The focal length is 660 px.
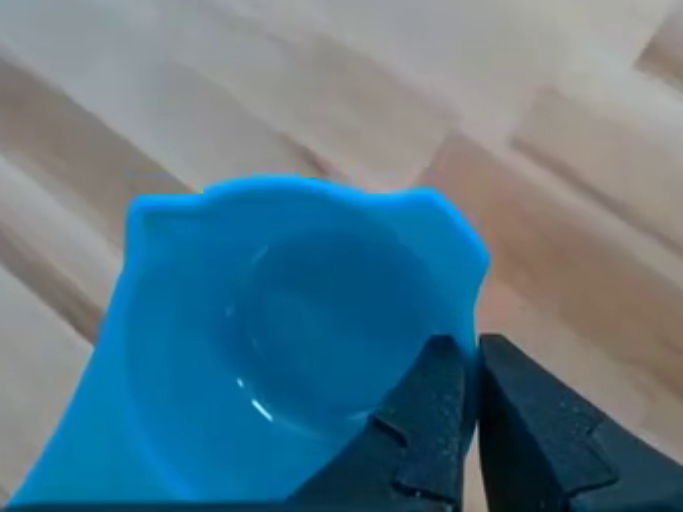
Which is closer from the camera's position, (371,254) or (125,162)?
(371,254)

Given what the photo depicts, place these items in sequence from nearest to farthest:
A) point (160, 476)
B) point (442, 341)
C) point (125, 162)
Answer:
1. point (442, 341)
2. point (160, 476)
3. point (125, 162)

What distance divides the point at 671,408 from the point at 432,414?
18.7 centimetres

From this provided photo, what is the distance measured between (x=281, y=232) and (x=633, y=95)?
0.537 ft

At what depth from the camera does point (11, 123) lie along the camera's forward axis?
33.4 cm

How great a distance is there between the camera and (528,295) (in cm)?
24.2

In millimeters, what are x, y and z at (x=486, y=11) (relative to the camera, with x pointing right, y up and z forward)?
(56, 95, 248)

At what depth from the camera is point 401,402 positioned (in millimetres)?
79

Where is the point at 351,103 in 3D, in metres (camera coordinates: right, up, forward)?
(0.005, 0.062, 0.269)

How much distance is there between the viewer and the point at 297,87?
0.28 m

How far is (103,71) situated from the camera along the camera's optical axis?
31.4 cm

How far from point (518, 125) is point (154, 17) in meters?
0.17

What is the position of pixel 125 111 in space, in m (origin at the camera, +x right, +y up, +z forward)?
(-0.097, 0.066, 0.310)

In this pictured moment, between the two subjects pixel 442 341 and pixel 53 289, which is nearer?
pixel 442 341

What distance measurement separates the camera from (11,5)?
334 mm

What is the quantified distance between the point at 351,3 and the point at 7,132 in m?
0.18

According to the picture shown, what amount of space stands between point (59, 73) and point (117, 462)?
0.825 feet

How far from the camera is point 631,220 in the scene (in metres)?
0.23

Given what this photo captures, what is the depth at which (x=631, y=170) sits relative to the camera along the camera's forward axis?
0.749ft

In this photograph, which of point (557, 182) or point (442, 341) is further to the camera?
point (557, 182)

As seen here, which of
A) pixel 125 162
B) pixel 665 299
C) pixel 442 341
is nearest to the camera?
pixel 442 341

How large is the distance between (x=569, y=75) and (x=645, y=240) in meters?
0.07

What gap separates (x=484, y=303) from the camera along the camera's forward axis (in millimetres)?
249
